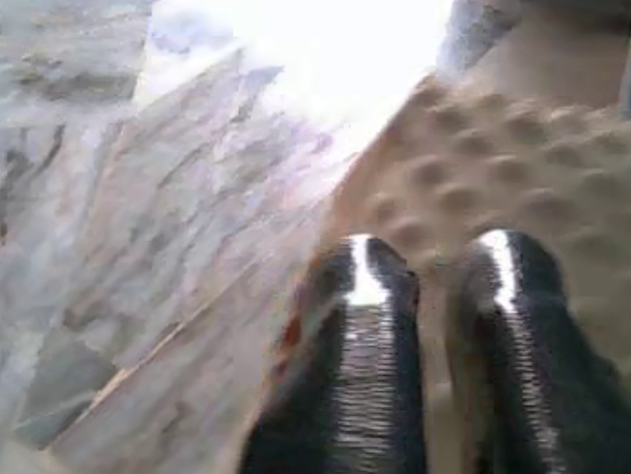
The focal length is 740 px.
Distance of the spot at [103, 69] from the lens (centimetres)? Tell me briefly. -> The z-distance from the camera to the spot at [103, 69] is 112.7 cm.
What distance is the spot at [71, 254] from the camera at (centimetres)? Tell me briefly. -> In this image, the depth of the spot at [71, 254] is roughly 85.8 cm.
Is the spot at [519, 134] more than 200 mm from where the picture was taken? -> Yes
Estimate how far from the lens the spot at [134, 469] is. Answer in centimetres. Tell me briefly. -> The depth of the spot at [134, 469] is 66.0 cm.
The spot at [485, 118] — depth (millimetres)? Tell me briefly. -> The estimated depth of the spot at [485, 118] from the camera is 251 mm.
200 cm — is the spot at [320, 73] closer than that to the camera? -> Yes
